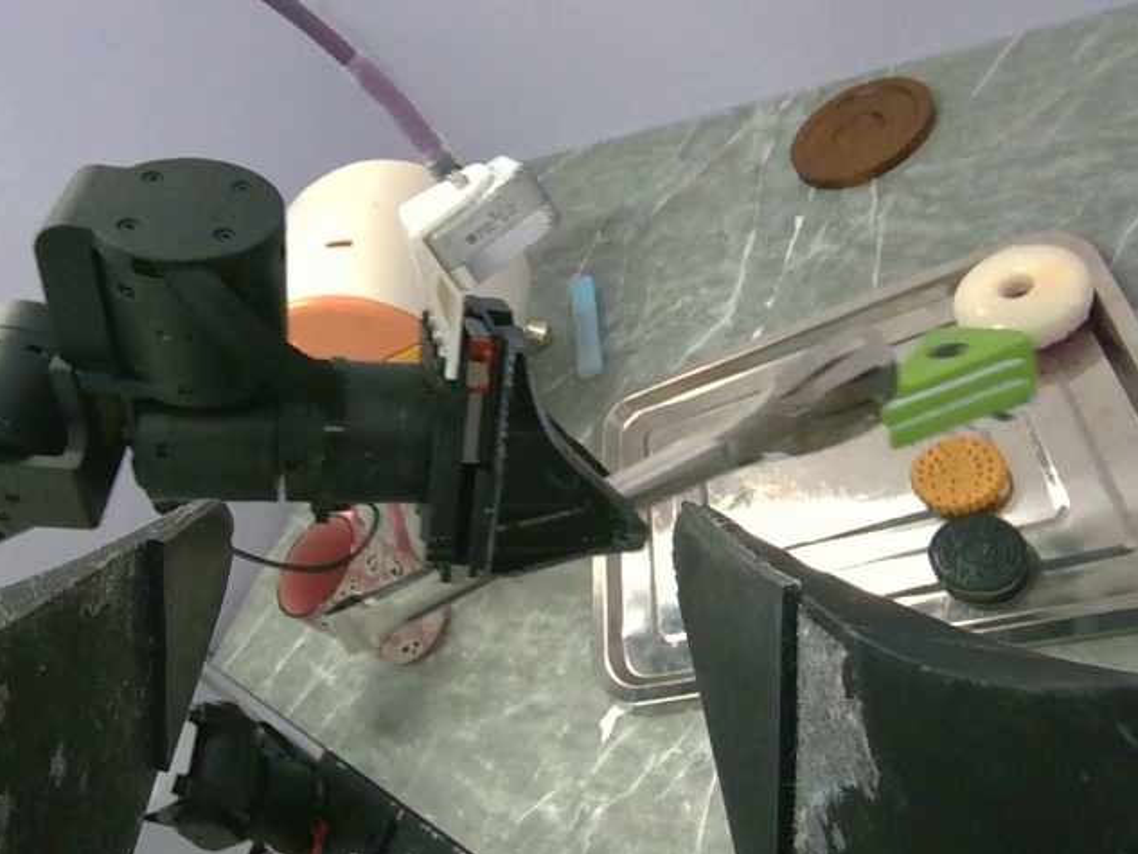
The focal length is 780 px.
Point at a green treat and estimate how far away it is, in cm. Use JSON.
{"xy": [971, 367], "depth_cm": 33.6}
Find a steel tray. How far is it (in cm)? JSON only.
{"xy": [1119, 498], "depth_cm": 39.4}
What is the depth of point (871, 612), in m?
0.09
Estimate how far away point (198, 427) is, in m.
0.27
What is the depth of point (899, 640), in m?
0.08
